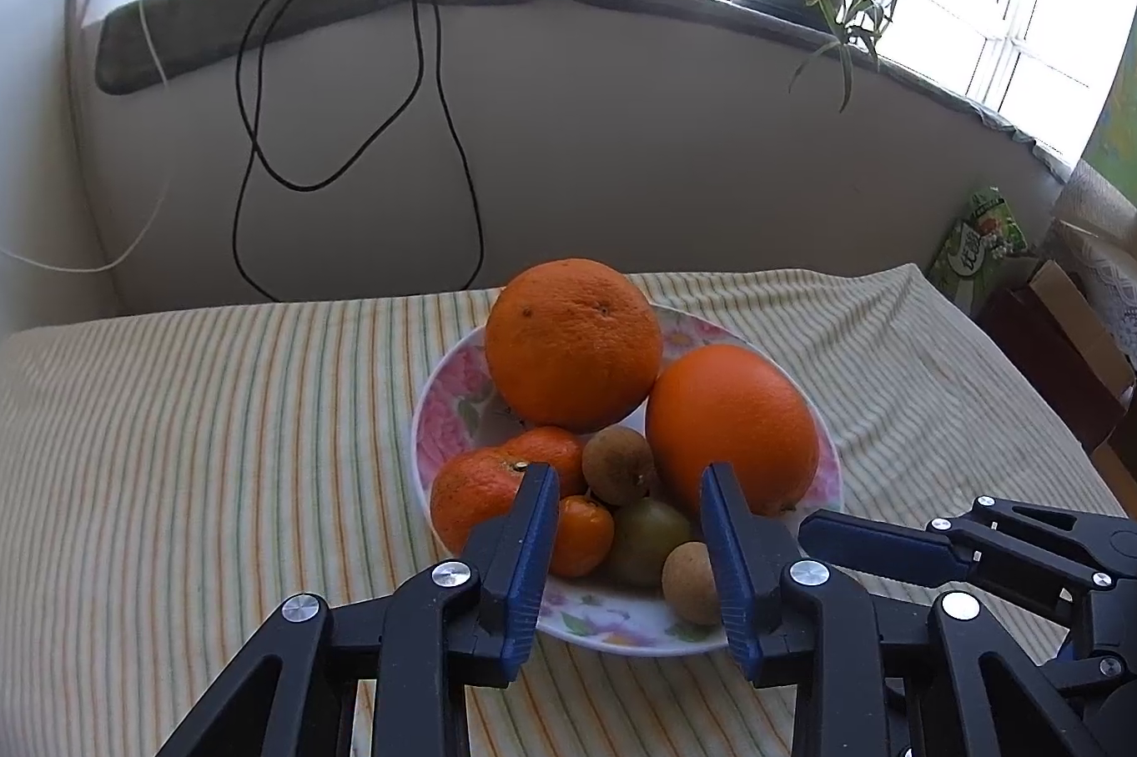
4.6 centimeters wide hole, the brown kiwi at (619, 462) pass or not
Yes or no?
Yes.
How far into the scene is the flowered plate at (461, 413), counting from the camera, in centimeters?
19.8 centimeters.
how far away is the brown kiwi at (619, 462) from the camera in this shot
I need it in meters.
0.167 meters.
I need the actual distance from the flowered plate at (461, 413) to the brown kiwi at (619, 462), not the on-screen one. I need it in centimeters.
7.3 centimeters.
